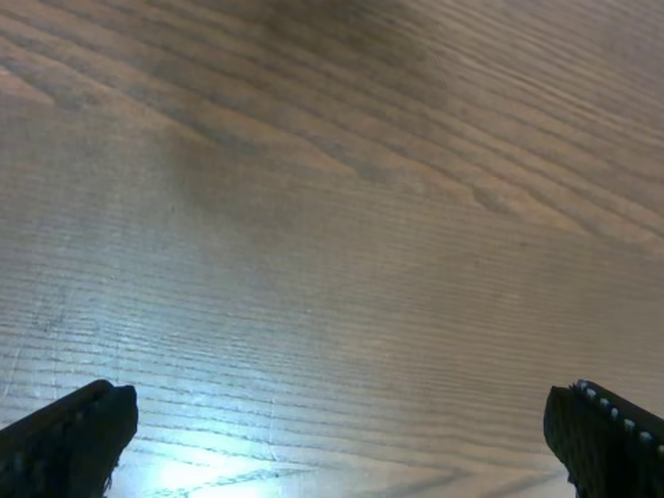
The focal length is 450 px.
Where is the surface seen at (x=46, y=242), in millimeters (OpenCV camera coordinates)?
(-143, -3, 228)

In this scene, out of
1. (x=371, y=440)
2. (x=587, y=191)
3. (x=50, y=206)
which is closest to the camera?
(x=50, y=206)

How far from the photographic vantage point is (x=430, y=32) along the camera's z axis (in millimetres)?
274

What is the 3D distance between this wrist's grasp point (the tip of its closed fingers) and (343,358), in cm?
18.5

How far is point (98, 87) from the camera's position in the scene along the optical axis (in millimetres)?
228

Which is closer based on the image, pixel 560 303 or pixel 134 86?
pixel 134 86

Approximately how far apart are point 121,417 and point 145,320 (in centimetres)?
16.0

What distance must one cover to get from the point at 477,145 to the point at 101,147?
0.220 m

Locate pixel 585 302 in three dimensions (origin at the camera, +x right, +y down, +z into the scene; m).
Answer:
(0.187, 0.039, 0.324)

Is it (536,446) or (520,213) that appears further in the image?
(536,446)

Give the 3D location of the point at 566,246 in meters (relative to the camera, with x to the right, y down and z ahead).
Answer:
(0.168, -0.001, 0.315)

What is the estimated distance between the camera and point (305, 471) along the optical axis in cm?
27.6

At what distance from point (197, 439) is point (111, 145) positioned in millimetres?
167

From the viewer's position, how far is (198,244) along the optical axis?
24.8 cm

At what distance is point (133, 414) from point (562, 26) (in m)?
0.339

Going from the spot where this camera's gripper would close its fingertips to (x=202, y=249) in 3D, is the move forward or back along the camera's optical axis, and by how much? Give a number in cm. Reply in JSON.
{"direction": "forward", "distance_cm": 15.3}

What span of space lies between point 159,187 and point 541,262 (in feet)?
0.826

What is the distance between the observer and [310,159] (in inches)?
10.25

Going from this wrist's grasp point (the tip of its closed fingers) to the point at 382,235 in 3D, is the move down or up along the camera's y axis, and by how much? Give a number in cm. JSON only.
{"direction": "up", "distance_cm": 4.2}

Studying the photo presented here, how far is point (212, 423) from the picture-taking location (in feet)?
0.847

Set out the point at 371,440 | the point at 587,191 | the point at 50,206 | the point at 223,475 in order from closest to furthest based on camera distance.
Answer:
the point at 50,206 < the point at 223,475 < the point at 371,440 < the point at 587,191

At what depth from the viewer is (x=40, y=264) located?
0.748 feet

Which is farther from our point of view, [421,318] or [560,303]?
[560,303]

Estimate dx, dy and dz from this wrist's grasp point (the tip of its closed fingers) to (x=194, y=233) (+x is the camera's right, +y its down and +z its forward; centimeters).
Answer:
(-7.6, -4.2, 15.1)

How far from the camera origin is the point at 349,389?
0.916ft

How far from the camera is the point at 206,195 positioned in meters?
0.247

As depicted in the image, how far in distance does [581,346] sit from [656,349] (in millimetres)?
77
